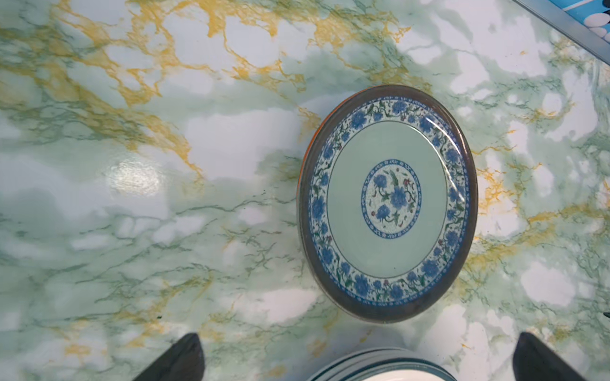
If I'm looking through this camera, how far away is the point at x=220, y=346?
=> 9.3 inches
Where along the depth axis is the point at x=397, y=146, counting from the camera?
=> 8.8 inches
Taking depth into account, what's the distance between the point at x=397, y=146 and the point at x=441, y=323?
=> 6.4 inches
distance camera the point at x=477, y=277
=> 11.3 inches
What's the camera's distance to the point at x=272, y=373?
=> 9.7 inches
